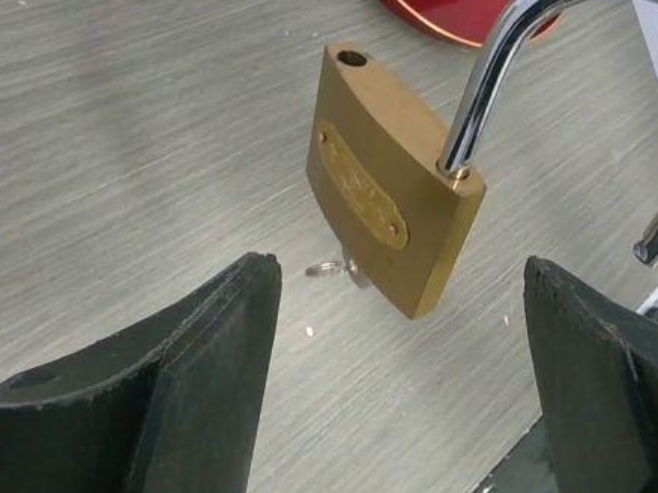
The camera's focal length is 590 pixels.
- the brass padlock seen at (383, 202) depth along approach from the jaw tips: 2.2 cm
